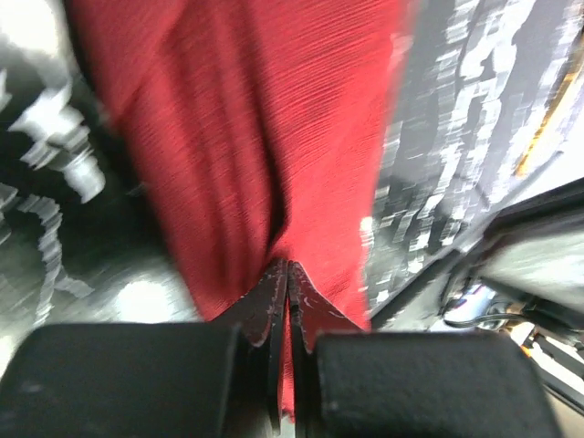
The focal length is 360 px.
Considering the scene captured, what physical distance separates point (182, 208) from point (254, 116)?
1.39 inches

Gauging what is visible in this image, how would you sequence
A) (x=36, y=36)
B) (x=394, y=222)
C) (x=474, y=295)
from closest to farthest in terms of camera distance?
(x=36, y=36) < (x=394, y=222) < (x=474, y=295)

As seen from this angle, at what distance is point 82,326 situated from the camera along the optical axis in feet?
0.11

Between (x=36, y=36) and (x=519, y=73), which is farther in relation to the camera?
(x=519, y=73)

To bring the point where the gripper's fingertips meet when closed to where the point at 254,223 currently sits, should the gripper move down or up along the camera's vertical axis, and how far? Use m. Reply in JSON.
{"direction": "up", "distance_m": 0.019}

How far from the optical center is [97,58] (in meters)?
0.08

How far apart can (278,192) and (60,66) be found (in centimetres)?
7.2

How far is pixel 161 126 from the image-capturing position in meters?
0.09

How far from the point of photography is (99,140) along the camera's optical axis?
0.283ft

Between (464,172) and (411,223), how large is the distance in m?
0.07

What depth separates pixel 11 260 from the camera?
8.5 centimetres

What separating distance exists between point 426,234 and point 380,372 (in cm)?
27.6

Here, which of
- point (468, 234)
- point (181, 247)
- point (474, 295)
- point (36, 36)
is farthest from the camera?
point (474, 295)

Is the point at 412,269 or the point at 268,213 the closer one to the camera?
the point at 268,213

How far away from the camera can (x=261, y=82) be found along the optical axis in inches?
4.10

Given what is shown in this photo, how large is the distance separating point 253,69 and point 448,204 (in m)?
0.24

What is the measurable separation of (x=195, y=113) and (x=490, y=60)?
20.5 centimetres

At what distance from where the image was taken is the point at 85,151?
0.279 ft

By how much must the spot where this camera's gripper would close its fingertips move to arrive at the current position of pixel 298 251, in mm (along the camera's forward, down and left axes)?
(1, -7, -4)

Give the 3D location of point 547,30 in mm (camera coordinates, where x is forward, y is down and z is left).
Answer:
(261, -142, -189)

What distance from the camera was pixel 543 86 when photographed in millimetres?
318

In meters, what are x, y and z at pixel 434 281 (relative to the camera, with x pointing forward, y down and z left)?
(0.365, 0.061, -0.146)

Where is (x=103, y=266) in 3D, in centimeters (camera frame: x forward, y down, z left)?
(10.3, 1.3, 5.5)

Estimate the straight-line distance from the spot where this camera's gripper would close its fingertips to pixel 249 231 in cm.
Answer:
3.4

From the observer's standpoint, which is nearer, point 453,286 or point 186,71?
point 186,71

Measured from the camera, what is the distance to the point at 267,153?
0.12m

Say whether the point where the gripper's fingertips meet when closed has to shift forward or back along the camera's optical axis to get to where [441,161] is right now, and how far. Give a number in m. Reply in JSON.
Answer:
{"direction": "forward", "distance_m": 0.090}
